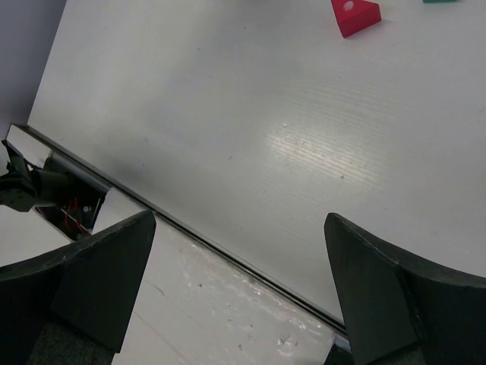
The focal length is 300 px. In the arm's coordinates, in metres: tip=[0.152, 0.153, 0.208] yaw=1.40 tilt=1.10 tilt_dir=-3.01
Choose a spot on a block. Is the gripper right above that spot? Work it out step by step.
Block: pixel (355, 14)
Spot straight below the gripper: (337, 221)
Error right in the picture ≈ 0.035 m
Error up in the picture ≈ 0.209 m
Picture right, in the arm's axes = (cos(yaw), sin(yaw)) = (cos(1.40), sin(1.40)) = (0.170, 0.985)
Picture up, in the arm's axes = (-sin(yaw), cos(yaw)) = (-0.985, 0.170)
Move = error right × picture right + error up × picture up = 0.035 × (0.170, 0.985) + 0.209 × (-0.985, 0.170) = (-0.200, 0.070) m
Goal = tip + move = (0.152, 0.153) + (-0.200, 0.070) = (-0.048, 0.223) m
Length of the move = √((-0.200)² + 0.070²) = 0.212 m
Lined up (within 0.02 m)? 0.212 ≥ 0.02, so no
